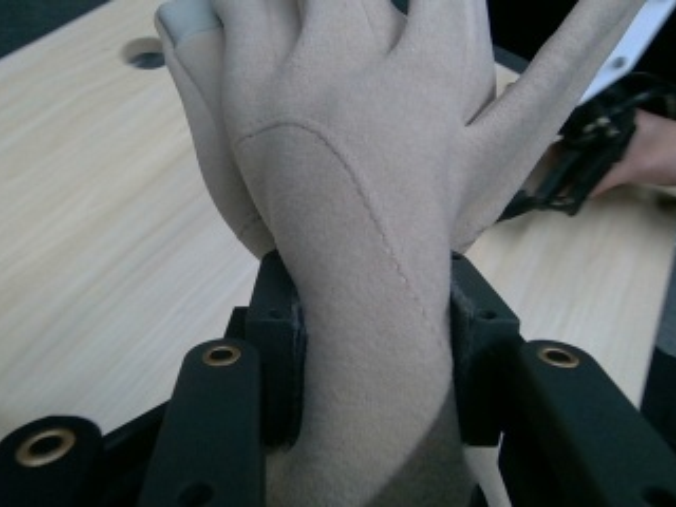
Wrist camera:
From the viewpoint of this photo, the surface at (328, 205) is 9 centimeters away.
The straight-line distance between the surface at (305, 387) and the surface at (170, 330) is 25 centimeters.
The photo places the surface at (170, 330) at a depth of 31 centimeters.
The distance between the lens and the surface at (58, 243) is 32 centimeters.
From the lens, the surface at (191, 214) is about 36 centimeters away.
The camera is separated from the surface at (305, 387) by 8 centimeters.
Out of the surface at (231, 87) and the surface at (398, 438), the one further from the camera is the surface at (231, 87).
